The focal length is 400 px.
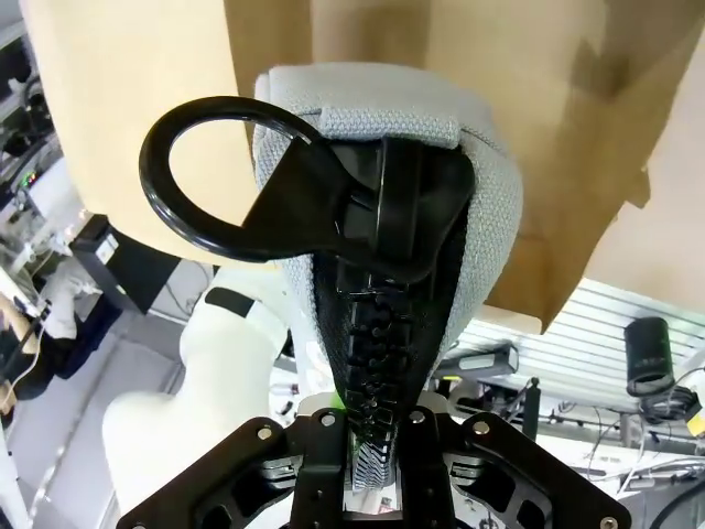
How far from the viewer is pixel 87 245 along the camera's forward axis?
61.84 inches

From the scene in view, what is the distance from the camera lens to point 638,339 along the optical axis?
0.493m

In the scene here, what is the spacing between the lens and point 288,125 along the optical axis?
92mm

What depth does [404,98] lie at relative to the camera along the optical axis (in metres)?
0.098

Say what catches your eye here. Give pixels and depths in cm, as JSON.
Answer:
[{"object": "grey case", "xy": [487, 209], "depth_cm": 9.9}]

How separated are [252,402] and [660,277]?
40.8 cm

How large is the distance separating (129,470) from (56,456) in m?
3.562

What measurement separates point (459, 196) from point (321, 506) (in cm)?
8.4

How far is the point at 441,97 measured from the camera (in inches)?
4.02

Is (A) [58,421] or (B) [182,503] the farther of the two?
(A) [58,421]

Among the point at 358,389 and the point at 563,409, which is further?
the point at 563,409

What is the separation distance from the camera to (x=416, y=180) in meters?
0.091

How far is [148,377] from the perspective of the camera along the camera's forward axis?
11.013 feet

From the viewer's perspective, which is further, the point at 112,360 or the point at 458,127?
the point at 112,360

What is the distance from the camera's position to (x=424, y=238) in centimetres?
9.2

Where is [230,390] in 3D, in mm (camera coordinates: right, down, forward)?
(-121, 117, 376)

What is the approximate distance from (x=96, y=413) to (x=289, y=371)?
3243mm

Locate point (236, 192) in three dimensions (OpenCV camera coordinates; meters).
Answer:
(-0.064, -0.045, 0.213)
